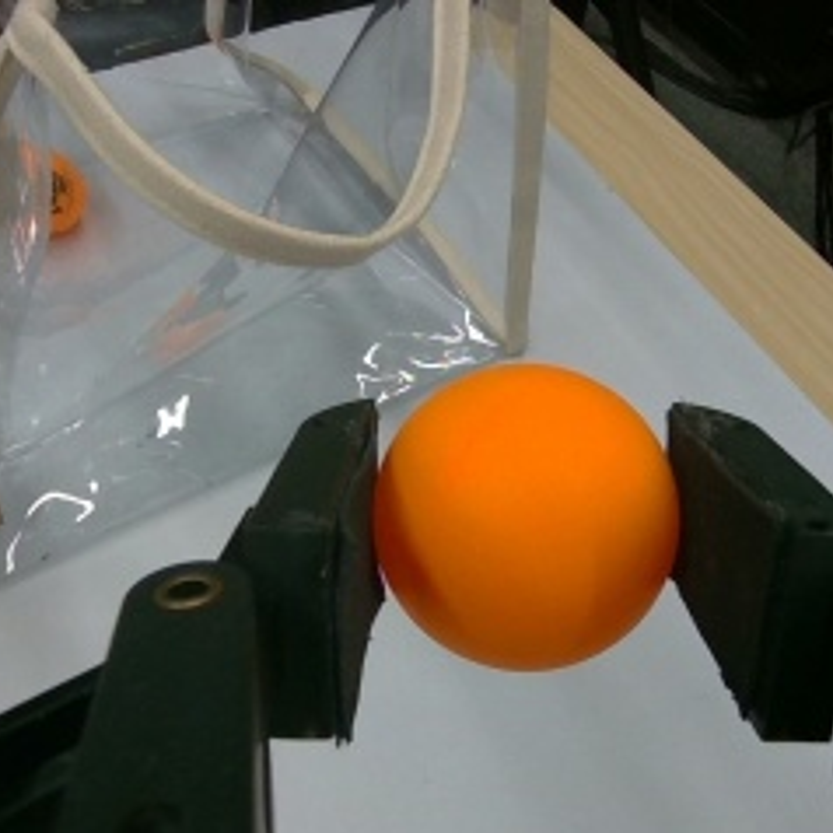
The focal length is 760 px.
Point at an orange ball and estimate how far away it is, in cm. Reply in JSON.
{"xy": [526, 516], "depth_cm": 8.0}
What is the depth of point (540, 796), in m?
0.26
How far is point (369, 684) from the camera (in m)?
0.27
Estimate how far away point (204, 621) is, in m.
0.06
